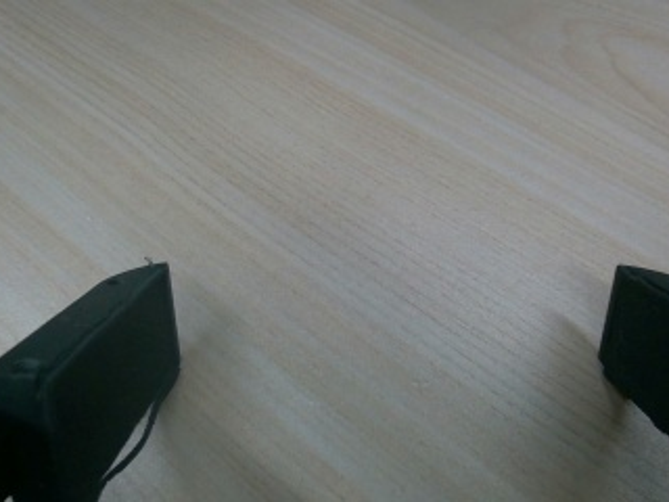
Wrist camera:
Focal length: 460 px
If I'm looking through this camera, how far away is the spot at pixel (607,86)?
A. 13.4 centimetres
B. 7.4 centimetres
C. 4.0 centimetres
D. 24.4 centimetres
A. 13.4 centimetres

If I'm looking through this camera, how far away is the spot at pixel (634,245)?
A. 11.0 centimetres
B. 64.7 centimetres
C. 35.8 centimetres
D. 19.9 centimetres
A. 11.0 centimetres

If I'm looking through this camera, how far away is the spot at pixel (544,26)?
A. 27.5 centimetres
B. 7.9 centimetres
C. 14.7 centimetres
C. 14.7 centimetres

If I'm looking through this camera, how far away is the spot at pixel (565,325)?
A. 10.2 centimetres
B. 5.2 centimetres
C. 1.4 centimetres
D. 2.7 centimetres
A. 10.2 centimetres

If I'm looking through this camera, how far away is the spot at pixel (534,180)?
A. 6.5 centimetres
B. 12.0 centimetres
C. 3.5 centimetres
B. 12.0 centimetres

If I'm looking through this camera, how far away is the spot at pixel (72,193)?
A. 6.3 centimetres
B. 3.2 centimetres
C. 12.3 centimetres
C. 12.3 centimetres

